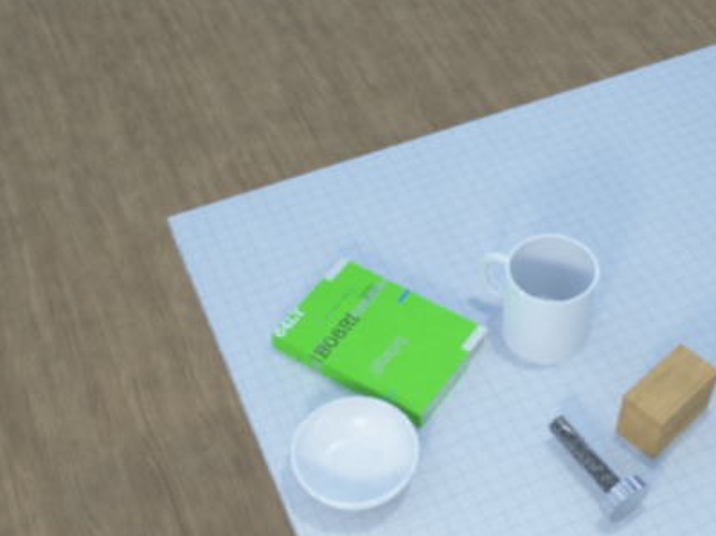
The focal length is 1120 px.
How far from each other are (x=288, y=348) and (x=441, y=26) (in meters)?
1.721

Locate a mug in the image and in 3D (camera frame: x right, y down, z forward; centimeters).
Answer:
(551, 281), at (20.5, 1.4, 118.4)

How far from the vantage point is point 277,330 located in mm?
1170

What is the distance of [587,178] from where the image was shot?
1.321 meters

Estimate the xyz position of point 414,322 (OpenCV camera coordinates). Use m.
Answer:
(0.059, 0.057, 1.165)

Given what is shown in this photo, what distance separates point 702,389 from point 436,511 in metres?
0.278

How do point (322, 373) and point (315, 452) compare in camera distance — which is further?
point (322, 373)

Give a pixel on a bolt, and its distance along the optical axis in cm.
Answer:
(605, 477), 102.1 cm

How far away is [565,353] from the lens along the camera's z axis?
1.139m

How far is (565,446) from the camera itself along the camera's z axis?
1.056 meters

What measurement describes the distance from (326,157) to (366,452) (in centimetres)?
142.5

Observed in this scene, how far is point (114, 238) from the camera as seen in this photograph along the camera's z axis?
232.7 centimetres

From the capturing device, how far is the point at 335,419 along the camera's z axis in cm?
109.8

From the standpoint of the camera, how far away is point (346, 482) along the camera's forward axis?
106.7 centimetres

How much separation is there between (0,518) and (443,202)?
1.054 metres

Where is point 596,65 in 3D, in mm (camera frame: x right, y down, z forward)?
(552, -469, 2599)

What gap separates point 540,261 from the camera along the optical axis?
45.70 inches

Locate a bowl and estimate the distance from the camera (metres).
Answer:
(355,452), 1.089 metres

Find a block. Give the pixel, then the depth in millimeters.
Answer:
[666, 402], 1035 millimeters
